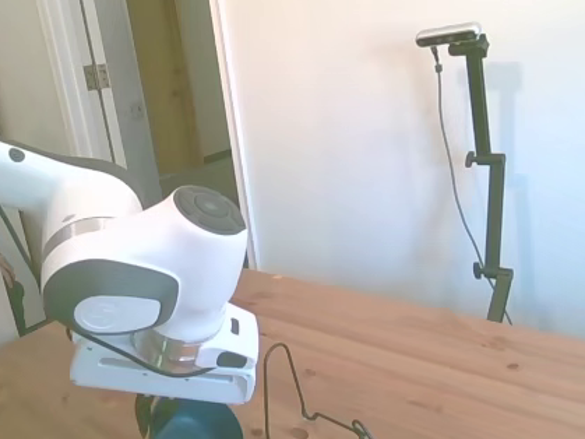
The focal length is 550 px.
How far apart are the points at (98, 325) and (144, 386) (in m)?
0.165
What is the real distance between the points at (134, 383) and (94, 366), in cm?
4.8
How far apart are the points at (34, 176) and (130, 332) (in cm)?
16.7
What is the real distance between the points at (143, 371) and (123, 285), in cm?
17.7
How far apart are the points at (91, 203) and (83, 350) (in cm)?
16.6
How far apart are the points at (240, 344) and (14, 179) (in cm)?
26.8
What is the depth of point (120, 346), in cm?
55.5
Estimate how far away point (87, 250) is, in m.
0.442
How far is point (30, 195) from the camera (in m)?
0.509
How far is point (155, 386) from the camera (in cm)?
59.1
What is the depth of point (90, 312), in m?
0.447
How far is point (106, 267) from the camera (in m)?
0.439
